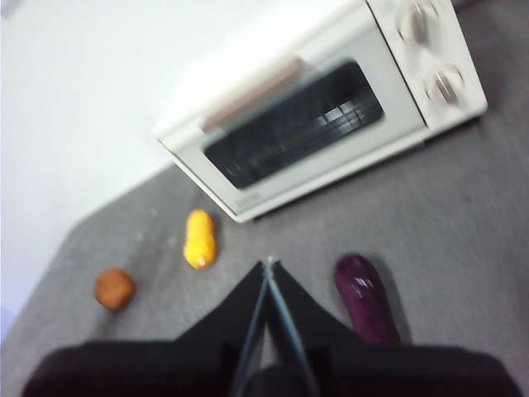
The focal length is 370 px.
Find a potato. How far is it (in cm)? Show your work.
Location: (114, 288)
Edge pixels: (99, 274), (127, 302)
Size in pixels = sqrt((127 - 99)^2 + (302 - 274)^2) = 40 px
Physical size ≈ 6.9 cm
Depth = focal length * physical size / size in pixels = 370 * 6.9 / 40 = 63.8 cm
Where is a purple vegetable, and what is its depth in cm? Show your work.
Location: (365, 298)
Edge pixels: (347, 309), (386, 293)
Size in pixels = sqrt((386 - 347)^2 + (309 - 293)^2) = 42 px
Physical size ≈ 4.0 cm
Depth = focal length * physical size / size in pixels = 370 * 4.0 / 42 = 35.2 cm
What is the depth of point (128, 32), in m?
0.795
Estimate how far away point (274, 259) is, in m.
0.494
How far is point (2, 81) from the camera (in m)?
0.868
